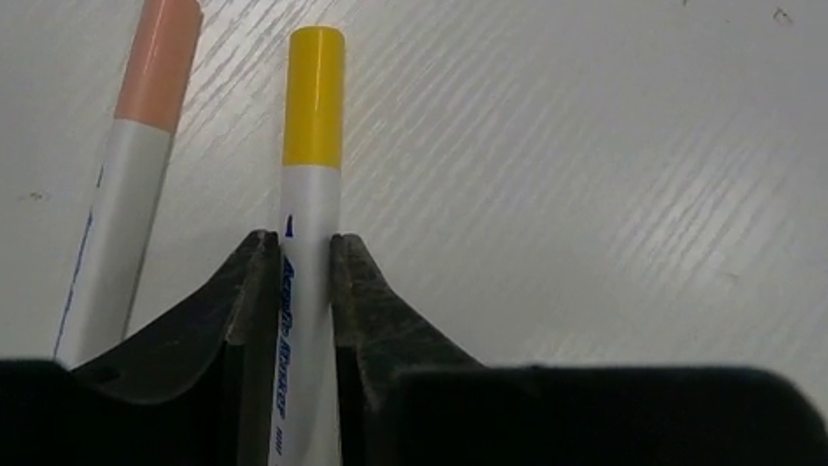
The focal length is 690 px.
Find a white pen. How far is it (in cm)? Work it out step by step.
Pixel: (154, 86)
Edge pixels: (100, 172), (159, 188)
Apparent size = √((159 − 100)² + (188 − 172)²) = 61 px
Real size ≈ 1.3 cm
Distance from the camera = focal length × real size / apparent size = 690 × 1.3 / 61 = 14.7 cm
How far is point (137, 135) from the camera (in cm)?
14.7
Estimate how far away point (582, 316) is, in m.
0.151
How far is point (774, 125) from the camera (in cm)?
15.5
